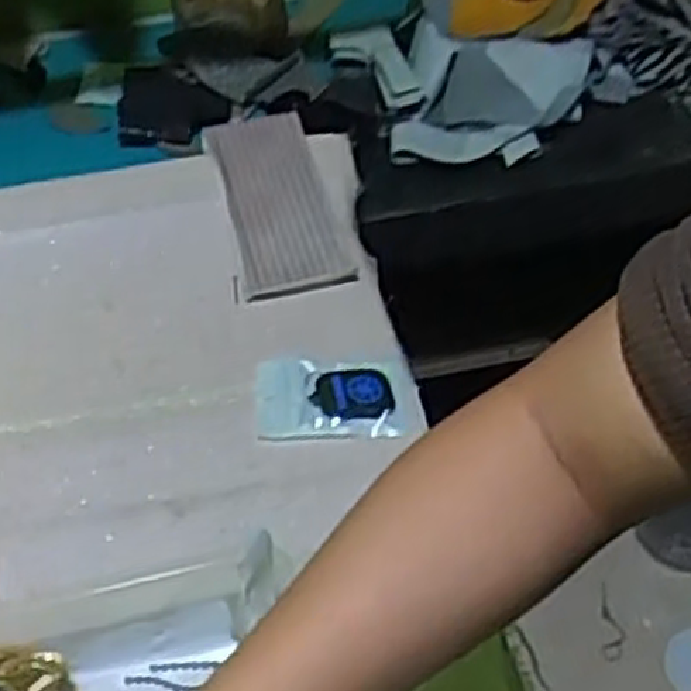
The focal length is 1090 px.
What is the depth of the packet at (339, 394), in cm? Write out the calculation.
Opposite edges: (254, 400), (417, 395)
Real span: about 10.7 cm
Span in pixels = sqrt((417 - 254)^2 + (400 - 395)^2) = 163 px
Depth = focal length * real span / span in pixels = 1090 * 10.7 / 163 = 71.6 cm
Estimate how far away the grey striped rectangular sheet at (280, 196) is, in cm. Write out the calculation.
Opposite edges: (258, 117), (303, 290)
Real span: about 13.6 cm
Span in pixels = sqrt((303 - 258)^2 + (290 - 117)^2) = 179 px
Depth = focal length * real span / span in pixels = 1090 * 13.6 / 179 = 82.8 cm
